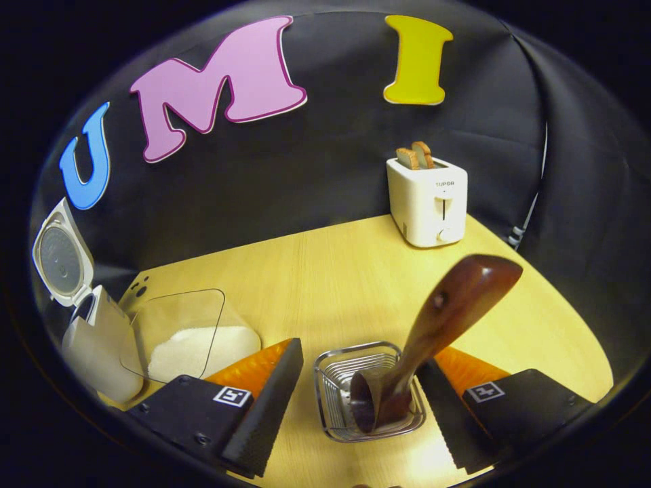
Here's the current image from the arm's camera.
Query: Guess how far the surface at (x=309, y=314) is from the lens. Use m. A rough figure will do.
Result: 0.33
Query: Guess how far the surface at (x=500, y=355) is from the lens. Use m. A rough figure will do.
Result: 0.17
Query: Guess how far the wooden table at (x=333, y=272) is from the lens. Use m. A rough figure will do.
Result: 0.41
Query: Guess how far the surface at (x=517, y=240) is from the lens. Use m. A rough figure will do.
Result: 0.47
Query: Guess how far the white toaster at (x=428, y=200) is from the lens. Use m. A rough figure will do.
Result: 0.33
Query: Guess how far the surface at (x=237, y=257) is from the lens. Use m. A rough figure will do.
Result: 0.53
